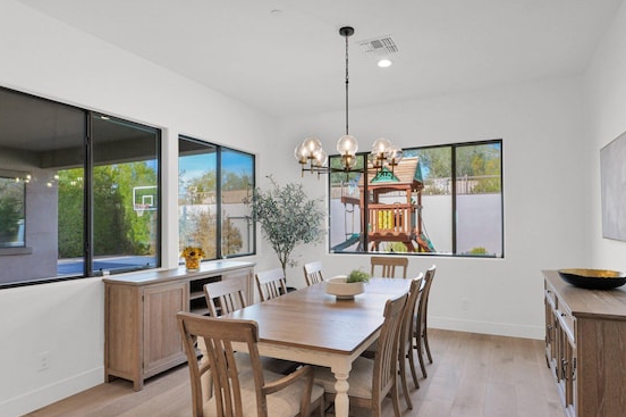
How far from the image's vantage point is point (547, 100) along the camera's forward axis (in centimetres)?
441

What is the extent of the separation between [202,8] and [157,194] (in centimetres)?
203

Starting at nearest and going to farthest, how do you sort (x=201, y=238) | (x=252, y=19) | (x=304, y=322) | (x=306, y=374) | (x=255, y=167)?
(x=306, y=374) → (x=304, y=322) → (x=252, y=19) → (x=201, y=238) → (x=255, y=167)

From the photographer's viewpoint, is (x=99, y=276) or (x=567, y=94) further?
(x=567, y=94)

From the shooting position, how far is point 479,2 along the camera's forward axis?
287 centimetres

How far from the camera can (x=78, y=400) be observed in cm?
313

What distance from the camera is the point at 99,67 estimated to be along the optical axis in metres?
3.58

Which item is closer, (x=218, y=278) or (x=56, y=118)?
(x=56, y=118)

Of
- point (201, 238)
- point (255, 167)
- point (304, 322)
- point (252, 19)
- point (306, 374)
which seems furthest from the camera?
point (255, 167)

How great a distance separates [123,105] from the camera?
12.4 feet

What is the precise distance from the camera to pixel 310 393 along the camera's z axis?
6.61 ft

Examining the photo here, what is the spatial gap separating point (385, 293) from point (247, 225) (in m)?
2.90

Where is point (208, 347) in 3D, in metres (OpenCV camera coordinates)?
(-0.48, 0.64, 1.78)

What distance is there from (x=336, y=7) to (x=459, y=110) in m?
2.57

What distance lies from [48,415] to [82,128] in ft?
7.70

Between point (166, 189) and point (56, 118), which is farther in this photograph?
point (166, 189)

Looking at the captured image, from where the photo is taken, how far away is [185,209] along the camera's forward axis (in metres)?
4.61

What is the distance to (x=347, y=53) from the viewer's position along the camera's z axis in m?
3.77

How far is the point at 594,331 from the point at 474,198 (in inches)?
121

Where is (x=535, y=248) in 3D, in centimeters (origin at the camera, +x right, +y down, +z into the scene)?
(264, 47, 441)

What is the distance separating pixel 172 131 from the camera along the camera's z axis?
14.2 ft

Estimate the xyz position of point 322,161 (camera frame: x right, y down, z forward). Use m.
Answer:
(0.09, -0.41, 3.43)

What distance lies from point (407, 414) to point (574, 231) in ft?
9.87
